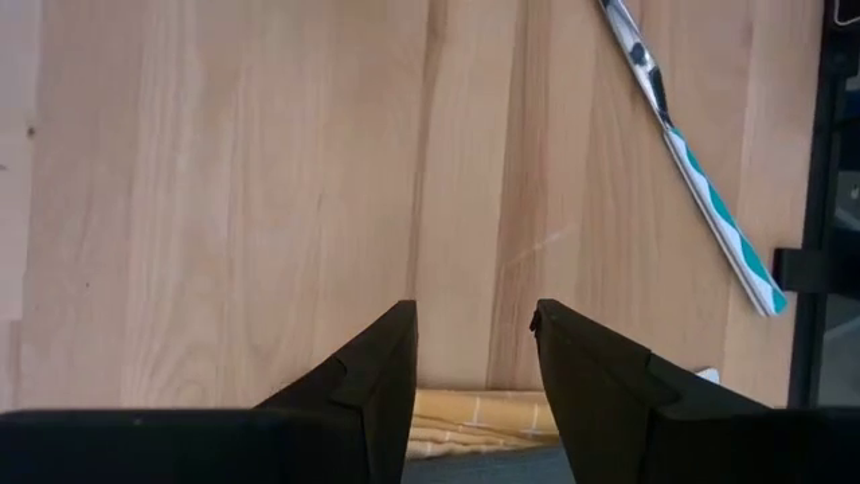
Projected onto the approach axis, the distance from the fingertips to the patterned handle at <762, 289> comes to 12.4 cm.
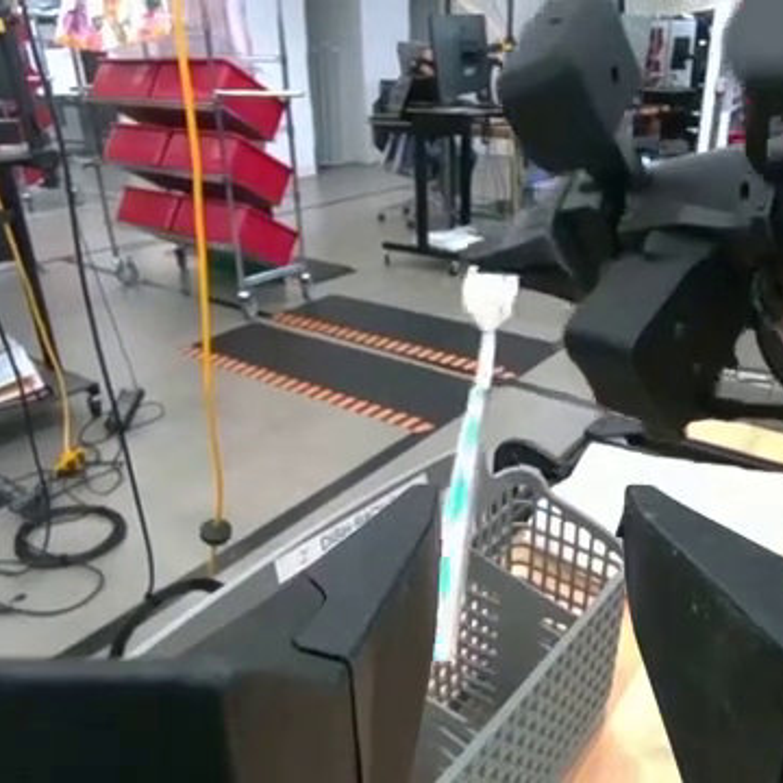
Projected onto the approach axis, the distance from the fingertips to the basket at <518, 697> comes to 17.4 cm.
